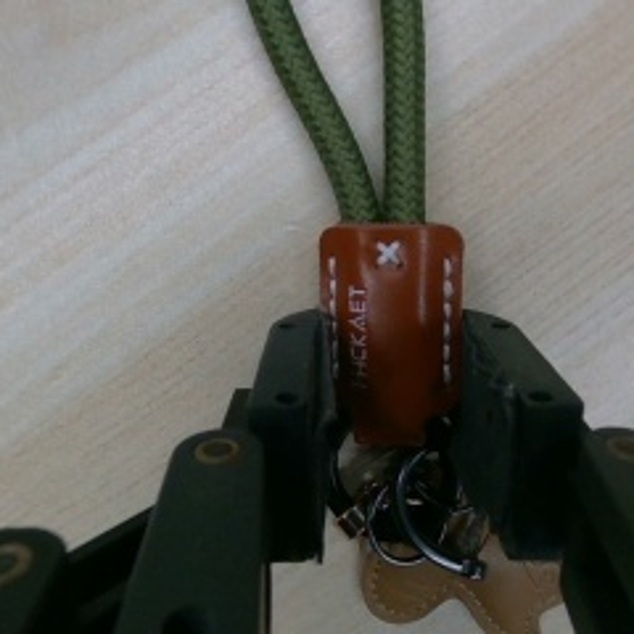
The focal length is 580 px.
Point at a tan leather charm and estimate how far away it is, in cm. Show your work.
Position in the image: (392, 294)
Edges: (390, 225), (390, 445)
Apparent size = 445 - 225 = 220 px
True size ≈ 3.5 cm
Distance from the camera = focal length × true size / apparent size = 580 × 3.5 / 220 = 9.2 cm
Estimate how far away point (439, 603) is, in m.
0.101
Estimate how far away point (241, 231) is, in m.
0.110
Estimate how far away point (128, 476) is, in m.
0.116
